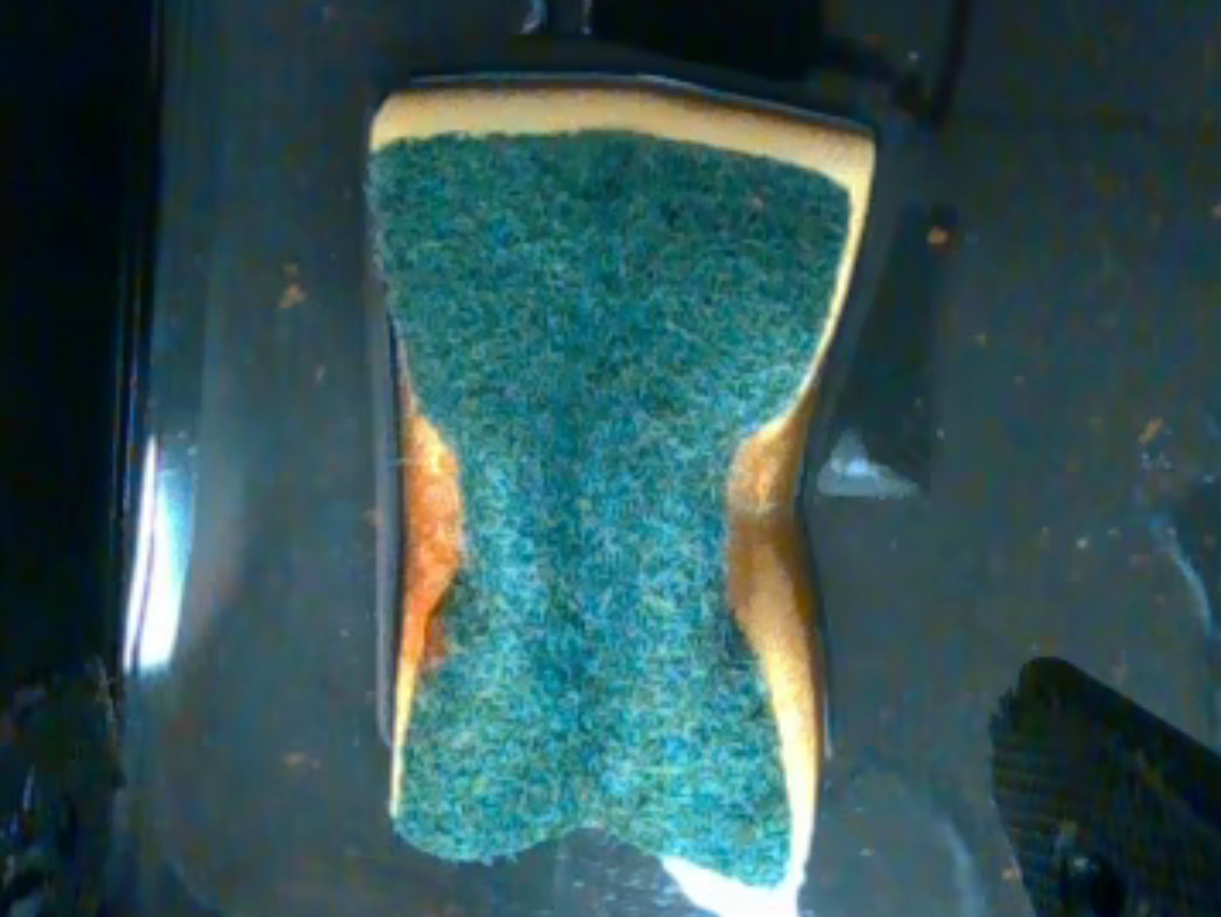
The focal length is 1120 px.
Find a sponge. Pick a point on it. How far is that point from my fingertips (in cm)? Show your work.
Where the fingertips would meet: at (543, 717), depth ≈ 9.5 cm
Sponge: at (610, 220), depth ≈ 11.1 cm
Ahead = object depth - fingertip depth = 11.1 - 9.5 = 1.6 cm
Right of the fingertips ≈ 0.7 cm
Down from the fingertips ≈ -4.4 cm
Straight-line distance = sqrt(ahead^2 + right^2 + down^2) = sqrt(1.6^2 + 0.7^2 + (-4.4)^2) = 4.7 cm
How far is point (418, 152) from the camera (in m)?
0.113
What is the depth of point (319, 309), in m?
0.150
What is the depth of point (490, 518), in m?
0.120
